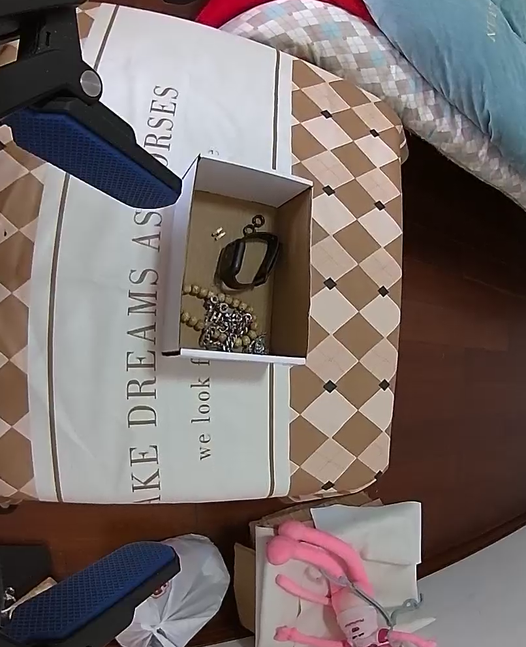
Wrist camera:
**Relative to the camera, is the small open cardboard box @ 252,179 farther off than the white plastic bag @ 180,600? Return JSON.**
{"result": false}

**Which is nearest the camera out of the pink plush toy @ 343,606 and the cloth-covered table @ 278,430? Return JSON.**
{"result": "cloth-covered table"}

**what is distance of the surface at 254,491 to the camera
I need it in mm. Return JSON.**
{"result_mm": 409}

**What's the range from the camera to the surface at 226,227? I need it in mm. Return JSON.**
{"result_mm": 419}

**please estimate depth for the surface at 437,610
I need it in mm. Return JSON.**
{"result_mm": 797}

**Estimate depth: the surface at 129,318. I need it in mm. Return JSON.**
{"result_mm": 370}

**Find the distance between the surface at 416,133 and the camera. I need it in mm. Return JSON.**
{"result_mm": 660}

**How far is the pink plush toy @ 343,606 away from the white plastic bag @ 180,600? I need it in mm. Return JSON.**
{"result_mm": 344}

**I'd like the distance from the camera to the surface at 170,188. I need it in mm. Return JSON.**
{"result_mm": 106}

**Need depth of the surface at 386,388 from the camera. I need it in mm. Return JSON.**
{"result_mm": 497}

